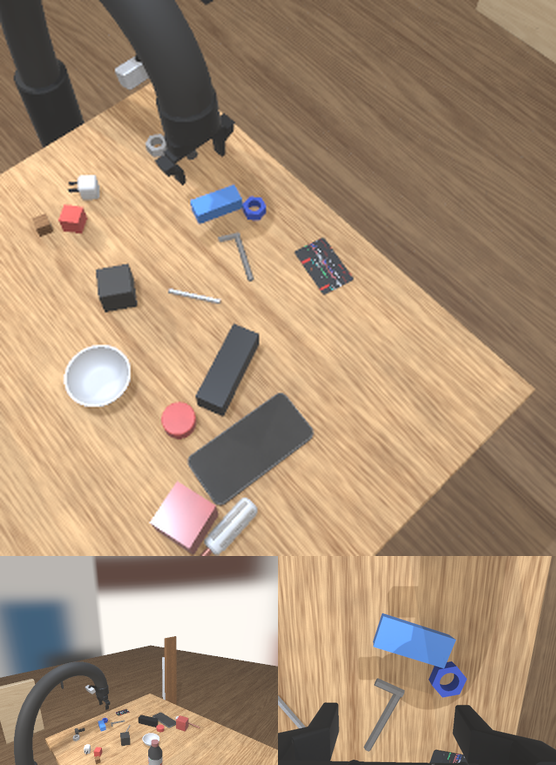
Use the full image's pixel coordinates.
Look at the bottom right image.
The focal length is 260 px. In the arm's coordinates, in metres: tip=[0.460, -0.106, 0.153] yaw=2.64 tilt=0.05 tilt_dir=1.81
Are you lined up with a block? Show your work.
Block: pixel (413, 640)
Where the gripper would land: (383, 649)
Error right in the image ≈ 0.027 m
Error up in the image ≈ 0.015 m
Image right, in the arm's axes = (cos(yaw), sin(yaw)) = (cos(2.64), sin(2.64)) = (-0.877, 0.481)
Image up, in the arm's axes = (-sin(yaw), cos(yaw)) = (-0.481, -0.877)
Move = error right × image right + error up × image up = 0.027 × (-0.877, 0.481) + 0.015 × (-0.481, -0.877) = (-0.031, 0.000) m
Target = tip + move = (0.460, -0.106) + (-0.031, 0.000) = (0.429, -0.106) m
Length of the move = √((-0.031)² + 0.000²) = 0.031 m
Lined up (within 0.02 m)? 0.031 ≥ 0.02, so no
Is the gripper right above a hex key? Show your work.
Hex key: pixel (386, 712)
Where the gripper would land: (383, 649)
Error right in the image ≈ 0.005 m
Error up in the image ≈ -0.070 m
Image right, in the arm's axes = (cos(yaw), sin(yaw)) = (cos(2.64), sin(2.64)) = (-0.877, 0.481)
Image up, in the arm's axes = (-sin(yaw), cos(yaw)) = (-0.481, -0.877)
Move = error right × image right + error up × image up = 0.005 × (-0.877, 0.481) + (-0.070) × (-0.481, -0.877) = (0.029, 0.064) m
Target = tip + move = (0.460, -0.106) + (0.029, 0.064) = (0.489, -0.042) m
Length of the move = √(0.029² + 0.064²) = 0.070 m
Lined up (within 0.02 m)? 0.070 ≥ 0.02, so no
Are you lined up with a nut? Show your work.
Nut: pixel (449, 687)
Where the gripper would land: (383, 649)
Error right in the image ≈ 0.073 m
Error up in the image ≈ -0.040 m
Image right, in the arm's axes = (cos(yaw), sin(yaw)) = (cos(2.64), sin(2.64)) = (-0.877, 0.481)
Image up, in the arm's axes = (-sin(yaw), cos(yaw)) = (-0.481, -0.877)
Move = error right × image right + error up × image up = 0.073 × (-0.877, 0.481) + (-0.040) × (-0.481, -0.877) = (-0.045, 0.070) m
Target = tip + move = (0.460, -0.106) + (-0.045, 0.070) = (0.415, -0.036) m
Length of the move = √((-0.045)² + 0.070²) = 0.083 m
Lined up (within 0.02 m)? 0.083 ≥ 0.02, so no
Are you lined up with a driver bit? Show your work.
Driver bit: pixel (288, 712)
Where the gripper would land: (383, 649)
Error right in the image ≈ -0.103 m
Error up in the image ≈ -0.072 m
Image right, in the arm's axes = (cos(yaw), sin(yaw)) = (cos(2.64), sin(2.64)) = (-0.877, 0.481)
Image up, in the arm's axes = (-sin(yaw), cos(yaw)) = (-0.481, -0.877)
Move = error right × image right + error up × image up = -0.103 × (-0.877, 0.481) + (-0.072) × (-0.481, -0.877) = (0.125, 0.014) m
Target = tip + move = (0.460, -0.106) + (0.125, 0.014) = (0.585, -0.092) m
Length of the move = √(0.125² + 0.014²) = 0.126 m
Lined up (within 0.02 m)? 0.126 ≥ 0.02, so no
